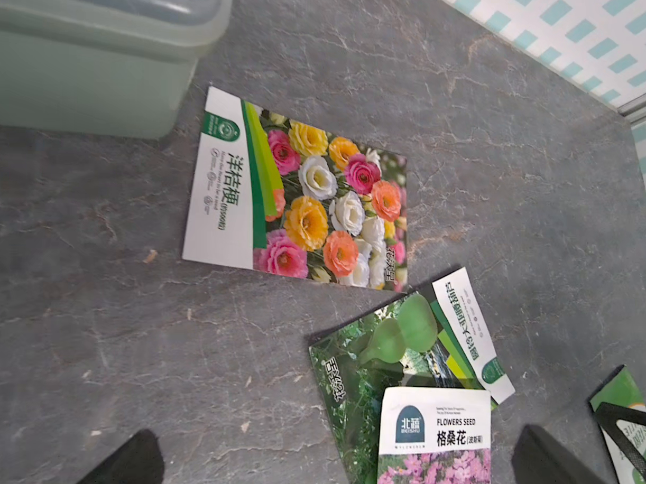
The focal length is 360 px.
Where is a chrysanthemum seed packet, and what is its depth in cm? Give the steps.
Position in the image: (300, 196)
Endpoints: (195, 172), (406, 208)
Size in pixels = sqrt((406 - 195)^2 + (208 - 172)^2) = 214 px
Real size ≈ 17.5 cm
Depth = focal length * real size / size in pixels = 360 * 17.5 / 214 = 29.4 cm
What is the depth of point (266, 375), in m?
0.228
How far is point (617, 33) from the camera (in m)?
0.526
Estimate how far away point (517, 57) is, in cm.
48.8
